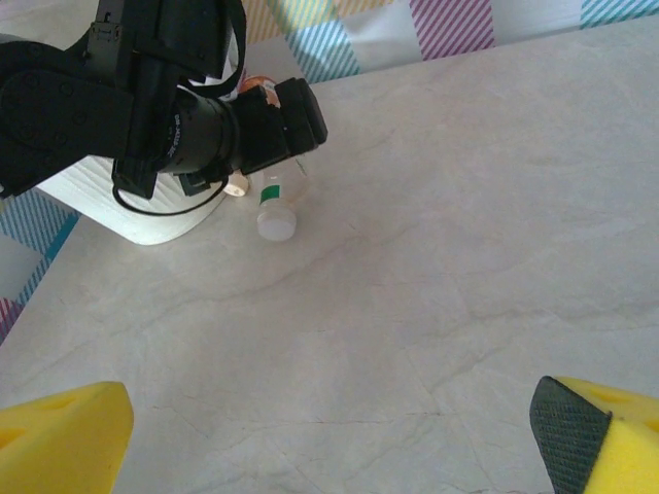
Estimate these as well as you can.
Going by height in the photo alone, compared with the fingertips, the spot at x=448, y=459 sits lower.
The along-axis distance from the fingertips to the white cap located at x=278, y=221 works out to 12 inches.
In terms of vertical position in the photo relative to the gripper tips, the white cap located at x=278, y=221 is further up.
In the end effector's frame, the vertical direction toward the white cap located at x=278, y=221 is down.
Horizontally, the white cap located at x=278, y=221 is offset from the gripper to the left.
